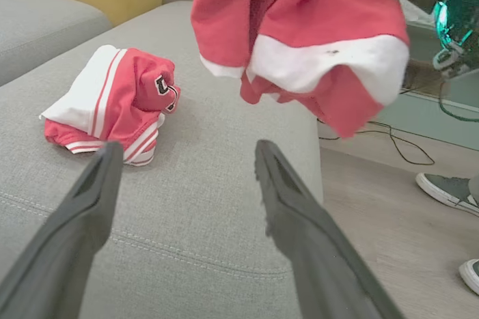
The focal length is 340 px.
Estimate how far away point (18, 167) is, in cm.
38.9
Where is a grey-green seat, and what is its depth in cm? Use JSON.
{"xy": [171, 230], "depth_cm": 35.1}
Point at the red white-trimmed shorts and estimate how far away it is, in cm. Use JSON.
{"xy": [303, 11], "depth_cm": 20.7}
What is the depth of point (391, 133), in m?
1.351
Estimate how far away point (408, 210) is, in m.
0.952
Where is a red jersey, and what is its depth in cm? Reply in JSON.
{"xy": [117, 100], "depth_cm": 37.8}
